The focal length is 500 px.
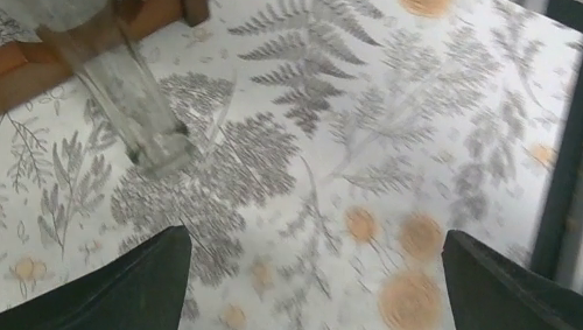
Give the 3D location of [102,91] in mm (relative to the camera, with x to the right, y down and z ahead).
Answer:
(-119, -46, 325)

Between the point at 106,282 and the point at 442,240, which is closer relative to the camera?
the point at 106,282

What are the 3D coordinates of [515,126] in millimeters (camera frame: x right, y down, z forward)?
(156, -27, 338)

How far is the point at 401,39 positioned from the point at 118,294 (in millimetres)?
299

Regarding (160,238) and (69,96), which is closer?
(160,238)

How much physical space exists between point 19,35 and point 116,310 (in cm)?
29.6

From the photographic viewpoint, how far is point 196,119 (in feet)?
1.067

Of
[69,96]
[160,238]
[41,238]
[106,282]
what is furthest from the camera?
[69,96]

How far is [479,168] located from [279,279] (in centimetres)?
15.1

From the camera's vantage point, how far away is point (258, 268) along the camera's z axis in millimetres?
302

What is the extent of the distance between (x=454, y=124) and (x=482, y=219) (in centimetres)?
6.7

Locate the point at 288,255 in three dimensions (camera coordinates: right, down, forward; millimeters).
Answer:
(-1, 55, 305)

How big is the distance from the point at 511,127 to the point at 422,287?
0.422ft

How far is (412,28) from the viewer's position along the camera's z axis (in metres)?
0.353

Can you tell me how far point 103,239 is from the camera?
301 mm

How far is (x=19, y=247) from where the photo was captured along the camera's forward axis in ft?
0.973

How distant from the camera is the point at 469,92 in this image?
342 millimetres

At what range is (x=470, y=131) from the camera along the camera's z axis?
33.5cm

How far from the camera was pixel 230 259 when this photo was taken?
0.303 m

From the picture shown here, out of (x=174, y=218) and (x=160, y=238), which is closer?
(x=160, y=238)

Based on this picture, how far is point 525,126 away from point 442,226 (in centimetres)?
9.7

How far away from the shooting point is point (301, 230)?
309mm

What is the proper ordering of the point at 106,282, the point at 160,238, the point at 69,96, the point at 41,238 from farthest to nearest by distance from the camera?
the point at 69,96, the point at 41,238, the point at 160,238, the point at 106,282
